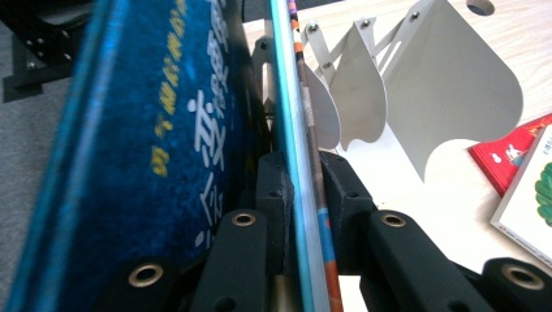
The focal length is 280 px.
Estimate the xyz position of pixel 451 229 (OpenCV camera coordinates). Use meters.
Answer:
(0.210, 0.088, 0.337)

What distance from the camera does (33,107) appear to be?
109.7 centimetres

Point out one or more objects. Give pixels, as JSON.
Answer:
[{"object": "thin book", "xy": [306, 189]}]

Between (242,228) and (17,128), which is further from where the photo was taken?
(17,128)

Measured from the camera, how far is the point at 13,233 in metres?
0.91

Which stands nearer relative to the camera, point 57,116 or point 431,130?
point 431,130

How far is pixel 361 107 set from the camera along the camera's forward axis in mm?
288

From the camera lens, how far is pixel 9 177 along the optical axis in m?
0.98

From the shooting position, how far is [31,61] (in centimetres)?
115.4

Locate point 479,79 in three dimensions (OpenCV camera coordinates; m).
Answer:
(0.179, -0.067, 0.247)

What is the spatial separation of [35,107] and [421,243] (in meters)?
1.44

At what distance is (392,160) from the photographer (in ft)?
1.21

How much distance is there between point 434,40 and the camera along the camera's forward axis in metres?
0.27

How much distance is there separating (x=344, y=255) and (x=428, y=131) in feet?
0.98

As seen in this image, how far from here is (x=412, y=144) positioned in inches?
14.24

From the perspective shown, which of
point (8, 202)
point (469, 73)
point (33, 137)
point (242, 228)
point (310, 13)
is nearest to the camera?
point (242, 228)

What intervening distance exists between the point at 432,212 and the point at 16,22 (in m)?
1.42

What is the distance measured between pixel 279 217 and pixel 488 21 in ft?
1.98
